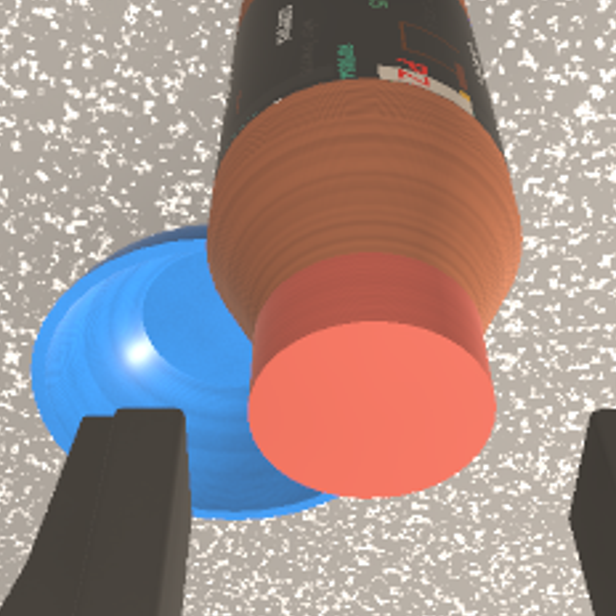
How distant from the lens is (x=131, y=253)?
216 millimetres

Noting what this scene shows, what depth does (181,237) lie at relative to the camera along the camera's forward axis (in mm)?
215

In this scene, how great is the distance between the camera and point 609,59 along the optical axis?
8.60 inches

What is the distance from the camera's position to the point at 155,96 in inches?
8.87
